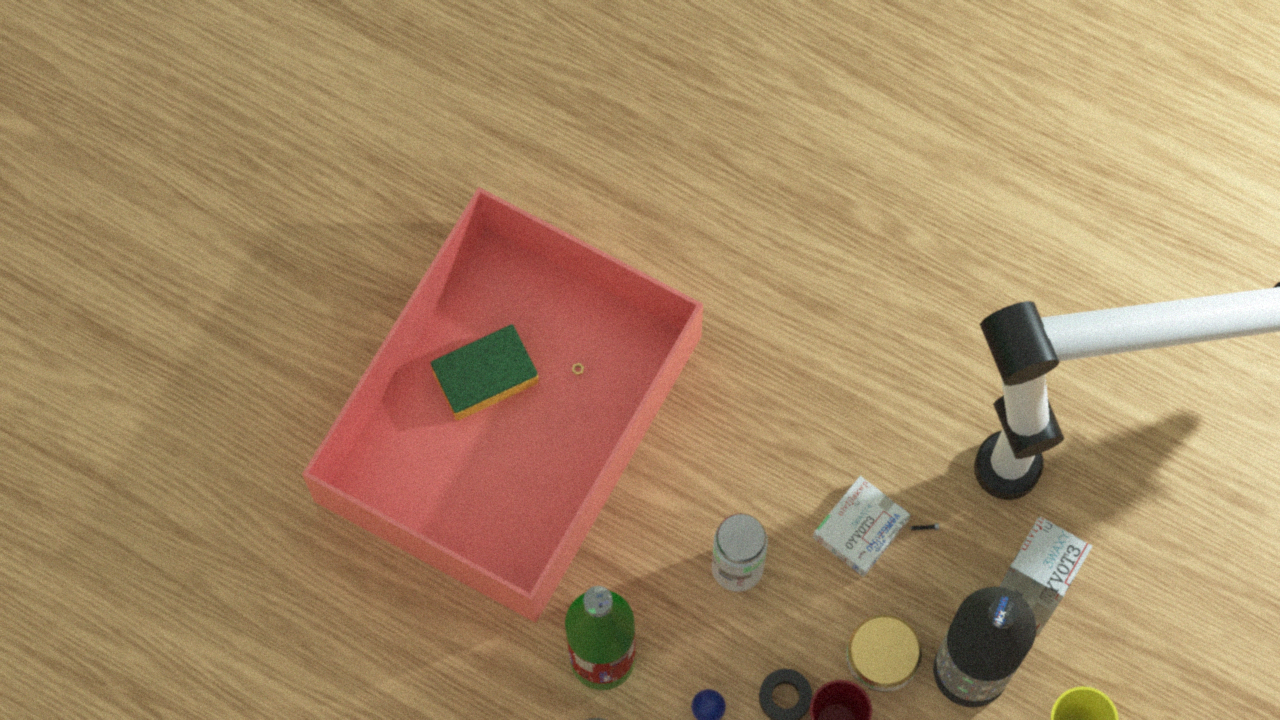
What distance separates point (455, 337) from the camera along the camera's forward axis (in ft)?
10.752

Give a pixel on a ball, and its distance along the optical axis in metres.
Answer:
[708,705], 3.103 metres

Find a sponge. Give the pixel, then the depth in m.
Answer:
(484,372), 3.226 m

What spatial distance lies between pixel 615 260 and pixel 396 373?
0.303 m

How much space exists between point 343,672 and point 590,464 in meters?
0.377

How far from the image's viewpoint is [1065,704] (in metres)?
3.088

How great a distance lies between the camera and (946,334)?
328.0cm

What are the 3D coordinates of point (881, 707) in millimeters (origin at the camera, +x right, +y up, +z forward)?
(277, -399, 3142)

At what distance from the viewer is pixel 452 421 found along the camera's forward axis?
3.245 m

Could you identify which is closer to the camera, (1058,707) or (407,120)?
(1058,707)

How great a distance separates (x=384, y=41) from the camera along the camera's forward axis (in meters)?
3.399

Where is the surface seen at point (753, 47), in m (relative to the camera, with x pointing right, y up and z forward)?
(0.141, 0.388, 3.395)

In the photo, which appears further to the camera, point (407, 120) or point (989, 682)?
point (407, 120)

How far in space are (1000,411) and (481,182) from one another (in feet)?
2.368

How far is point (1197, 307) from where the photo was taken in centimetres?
277.4

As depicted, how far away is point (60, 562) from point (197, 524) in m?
0.164

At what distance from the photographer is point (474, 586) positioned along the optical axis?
317.0 centimetres

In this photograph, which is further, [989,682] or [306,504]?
[306,504]

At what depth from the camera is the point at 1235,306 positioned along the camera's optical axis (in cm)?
278.8
